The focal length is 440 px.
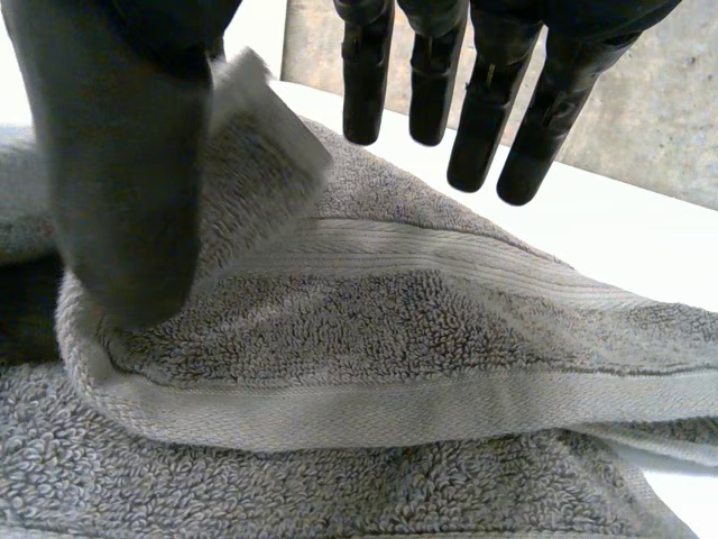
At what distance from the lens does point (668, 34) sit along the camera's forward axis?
1.698 feet

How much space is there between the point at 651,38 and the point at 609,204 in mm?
235

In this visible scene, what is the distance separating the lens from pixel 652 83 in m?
0.539

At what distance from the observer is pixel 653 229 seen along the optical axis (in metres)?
0.412

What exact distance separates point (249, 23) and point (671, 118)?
679 millimetres

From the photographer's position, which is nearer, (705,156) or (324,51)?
(705,156)

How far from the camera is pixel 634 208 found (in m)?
0.476

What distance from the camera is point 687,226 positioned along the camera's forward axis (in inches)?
17.59

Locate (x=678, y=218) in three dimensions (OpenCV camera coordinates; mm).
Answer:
(347, -51, 469)

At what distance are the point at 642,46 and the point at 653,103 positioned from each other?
0.070 metres

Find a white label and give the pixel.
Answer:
(263, 101)

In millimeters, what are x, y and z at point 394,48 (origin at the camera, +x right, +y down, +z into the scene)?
(65, -361, 732)

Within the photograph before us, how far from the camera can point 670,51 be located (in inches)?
20.49

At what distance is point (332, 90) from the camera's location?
0.839m

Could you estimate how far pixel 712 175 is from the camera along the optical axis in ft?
1.730

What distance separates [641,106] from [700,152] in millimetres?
89
